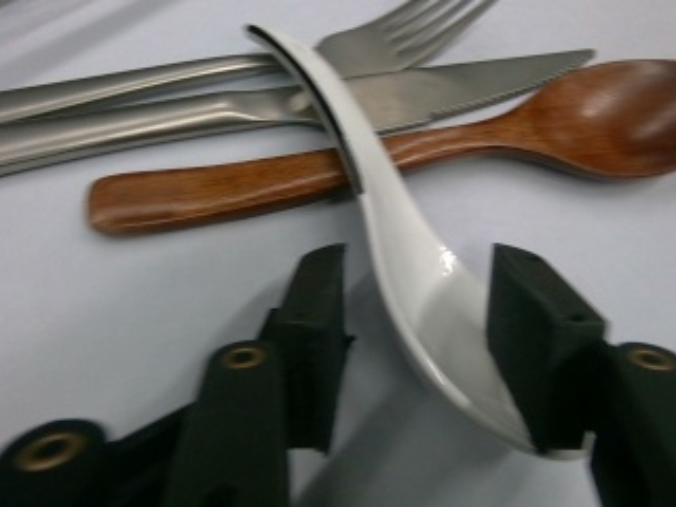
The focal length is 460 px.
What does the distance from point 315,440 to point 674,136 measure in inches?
5.06

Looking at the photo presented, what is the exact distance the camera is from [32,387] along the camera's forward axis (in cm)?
10.2

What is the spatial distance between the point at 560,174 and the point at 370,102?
61mm

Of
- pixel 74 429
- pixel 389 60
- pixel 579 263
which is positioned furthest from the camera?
pixel 389 60

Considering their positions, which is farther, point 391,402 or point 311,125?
point 311,125

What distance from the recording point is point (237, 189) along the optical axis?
11.8 cm

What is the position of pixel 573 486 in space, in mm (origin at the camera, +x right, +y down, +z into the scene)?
(49, 49, 92)

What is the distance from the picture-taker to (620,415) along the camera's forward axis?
0.190 ft

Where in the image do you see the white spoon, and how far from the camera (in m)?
[427,294], 0.096 m

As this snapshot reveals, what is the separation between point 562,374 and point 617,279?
6.6 centimetres

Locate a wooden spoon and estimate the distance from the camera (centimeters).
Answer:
(480, 132), 12.1 centimeters

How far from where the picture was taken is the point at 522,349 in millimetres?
76

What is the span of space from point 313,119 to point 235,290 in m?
0.054

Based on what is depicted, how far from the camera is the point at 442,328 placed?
3.67 inches

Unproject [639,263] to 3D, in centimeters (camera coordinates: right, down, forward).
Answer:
(8.3, 0.3, 11.9)

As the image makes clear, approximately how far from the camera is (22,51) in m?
0.141

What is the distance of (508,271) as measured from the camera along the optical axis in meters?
0.082

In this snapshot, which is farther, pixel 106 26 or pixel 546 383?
pixel 106 26

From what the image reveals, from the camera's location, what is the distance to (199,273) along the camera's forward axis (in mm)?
114
